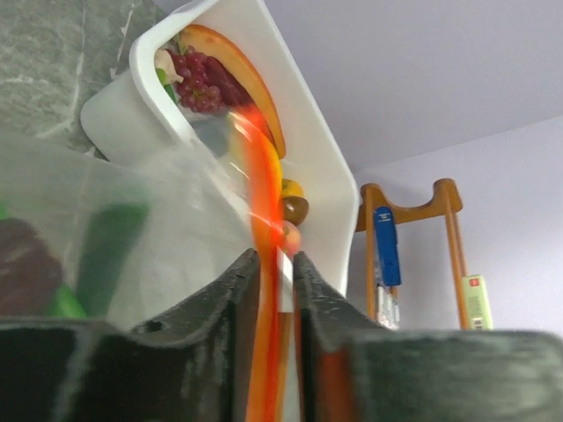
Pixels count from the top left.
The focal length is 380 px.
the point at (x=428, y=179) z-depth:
0.886 m
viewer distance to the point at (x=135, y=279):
0.413 m
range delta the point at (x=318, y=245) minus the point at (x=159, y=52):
0.172 m
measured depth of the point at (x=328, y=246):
0.638 m
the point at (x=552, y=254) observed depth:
0.698 m
